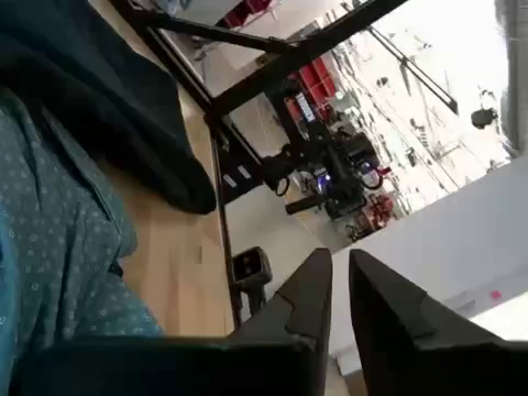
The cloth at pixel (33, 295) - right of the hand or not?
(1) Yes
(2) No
2
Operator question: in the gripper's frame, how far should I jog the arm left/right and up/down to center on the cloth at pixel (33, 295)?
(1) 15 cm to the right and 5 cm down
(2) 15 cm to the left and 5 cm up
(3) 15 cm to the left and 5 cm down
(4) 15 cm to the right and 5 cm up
3
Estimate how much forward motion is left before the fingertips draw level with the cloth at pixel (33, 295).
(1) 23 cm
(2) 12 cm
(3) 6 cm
3
